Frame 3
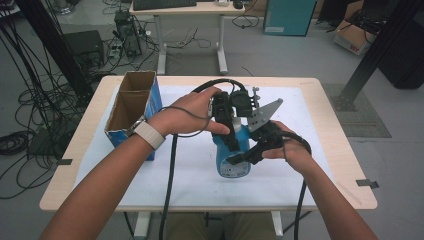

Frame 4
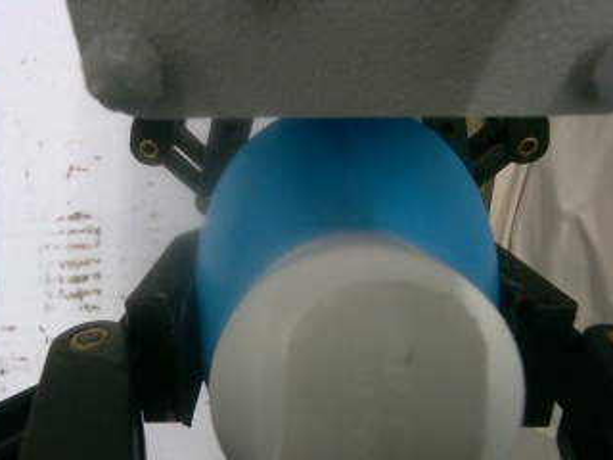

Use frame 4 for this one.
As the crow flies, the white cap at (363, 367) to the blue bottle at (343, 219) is 0.02 m.
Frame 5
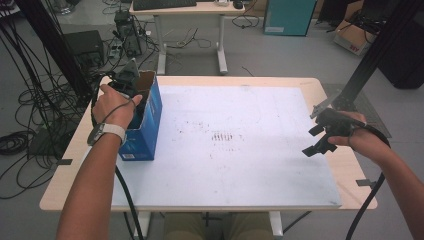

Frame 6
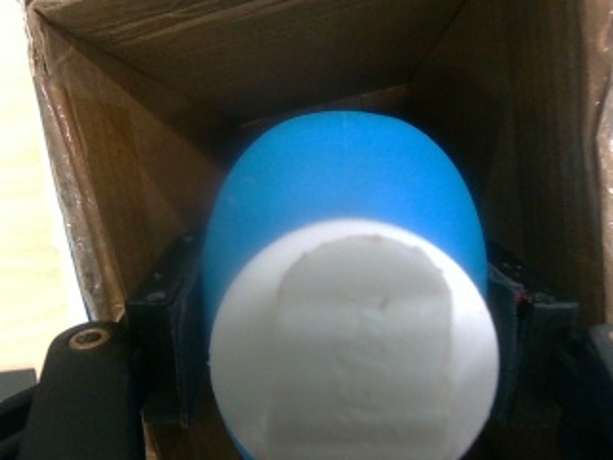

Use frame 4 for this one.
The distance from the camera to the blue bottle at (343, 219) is 0.07 m.
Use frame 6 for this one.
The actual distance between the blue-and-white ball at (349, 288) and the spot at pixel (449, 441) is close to 0.03 m.
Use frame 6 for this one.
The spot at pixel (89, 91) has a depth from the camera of 0.09 m.
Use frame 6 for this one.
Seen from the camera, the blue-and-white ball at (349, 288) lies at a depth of 0.06 m.
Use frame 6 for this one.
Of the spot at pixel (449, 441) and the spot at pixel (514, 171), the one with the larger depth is the spot at pixel (514, 171).
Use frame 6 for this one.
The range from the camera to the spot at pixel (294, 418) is 0.06 m.
